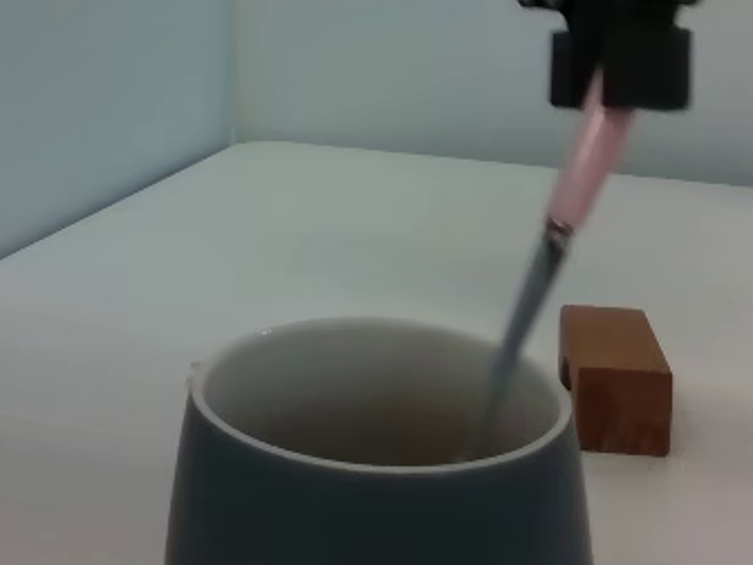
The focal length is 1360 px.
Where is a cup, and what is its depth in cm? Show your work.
Location: (379, 521)
Edge pixels: (175, 471), (581, 471)
Apparent size = 581 − 175 = 406 px
Actual size ≈ 7.7 cm
Depth = focal length × actual size / apparent size = 1360 × 7.7 / 406 = 25.8 cm
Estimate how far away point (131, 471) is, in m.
0.44
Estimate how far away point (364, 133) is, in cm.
86.9
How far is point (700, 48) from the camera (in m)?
0.78
